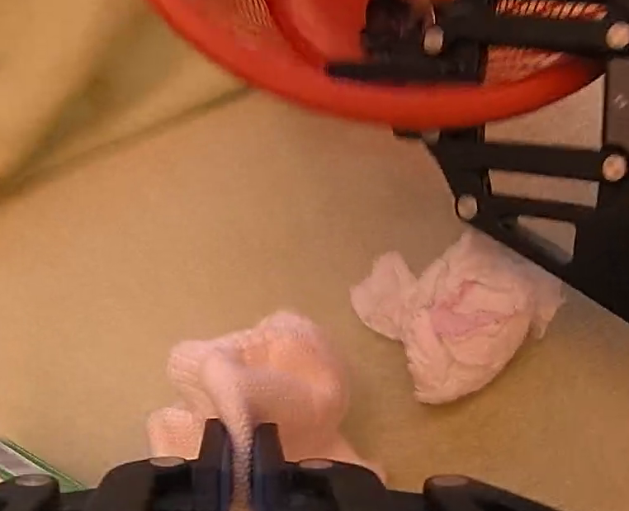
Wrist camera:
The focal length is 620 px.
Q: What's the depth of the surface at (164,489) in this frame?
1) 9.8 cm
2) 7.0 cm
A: 1
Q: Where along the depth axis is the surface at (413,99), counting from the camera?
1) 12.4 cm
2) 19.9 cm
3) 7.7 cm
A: 2
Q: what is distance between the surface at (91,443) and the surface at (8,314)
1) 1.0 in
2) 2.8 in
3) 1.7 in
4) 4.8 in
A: 4
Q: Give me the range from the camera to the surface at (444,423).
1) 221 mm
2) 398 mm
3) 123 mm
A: 1
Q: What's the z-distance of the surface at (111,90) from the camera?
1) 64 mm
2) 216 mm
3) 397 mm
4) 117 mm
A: 3
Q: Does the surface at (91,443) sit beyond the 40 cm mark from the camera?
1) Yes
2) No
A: 2
